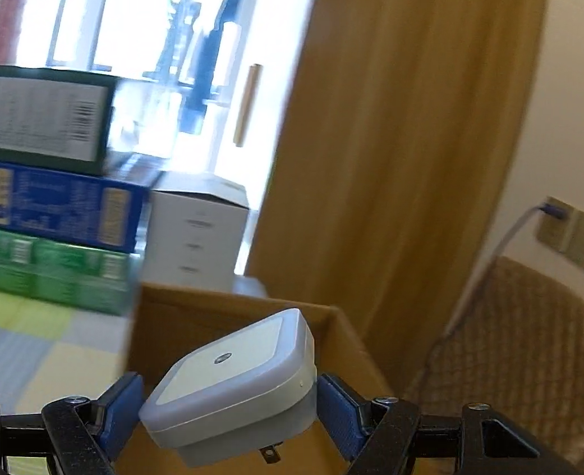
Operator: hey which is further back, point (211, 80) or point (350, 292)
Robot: point (211, 80)
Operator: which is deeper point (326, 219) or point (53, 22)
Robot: point (53, 22)
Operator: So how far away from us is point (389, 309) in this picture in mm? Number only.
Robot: 874
